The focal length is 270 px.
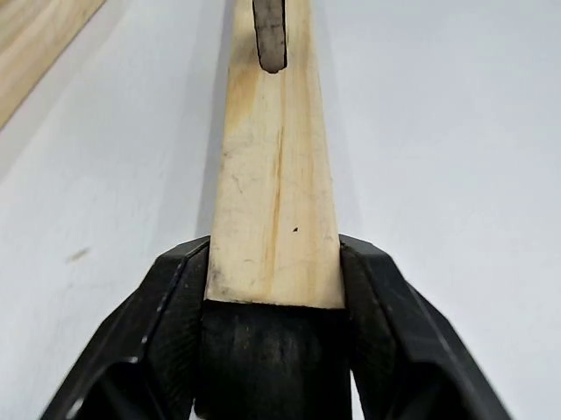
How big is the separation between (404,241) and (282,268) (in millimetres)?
58

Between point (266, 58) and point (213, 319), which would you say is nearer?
point (213, 319)

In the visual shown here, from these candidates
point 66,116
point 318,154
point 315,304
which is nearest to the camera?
point 315,304

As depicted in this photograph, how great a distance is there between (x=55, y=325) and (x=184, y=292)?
2.17 inches

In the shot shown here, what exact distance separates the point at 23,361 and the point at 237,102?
113mm

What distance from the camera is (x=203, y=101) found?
0.430ft

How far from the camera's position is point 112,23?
151 mm

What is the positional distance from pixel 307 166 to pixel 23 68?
136mm

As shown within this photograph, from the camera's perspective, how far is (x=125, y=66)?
0.14 meters

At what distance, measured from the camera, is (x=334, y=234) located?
0.273 ft

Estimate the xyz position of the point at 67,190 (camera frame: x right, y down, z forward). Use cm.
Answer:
(-8.4, -1.5, 10.7)

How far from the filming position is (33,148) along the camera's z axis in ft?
0.37

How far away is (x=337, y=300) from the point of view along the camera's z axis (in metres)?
0.07

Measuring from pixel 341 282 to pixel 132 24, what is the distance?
18.3 centimetres

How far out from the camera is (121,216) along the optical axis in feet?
0.34

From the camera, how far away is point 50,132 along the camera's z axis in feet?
0.39

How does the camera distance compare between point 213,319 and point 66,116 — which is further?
point 66,116

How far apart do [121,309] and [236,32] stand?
123 millimetres

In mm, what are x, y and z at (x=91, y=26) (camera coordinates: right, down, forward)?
(-104, -113, 148)

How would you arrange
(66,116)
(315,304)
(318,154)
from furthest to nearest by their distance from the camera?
(66,116)
(318,154)
(315,304)

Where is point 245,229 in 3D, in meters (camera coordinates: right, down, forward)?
(-0.010, 0.001, 0.083)

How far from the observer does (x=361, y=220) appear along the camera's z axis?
0.11m

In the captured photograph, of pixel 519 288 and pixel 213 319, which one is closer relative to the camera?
pixel 213 319
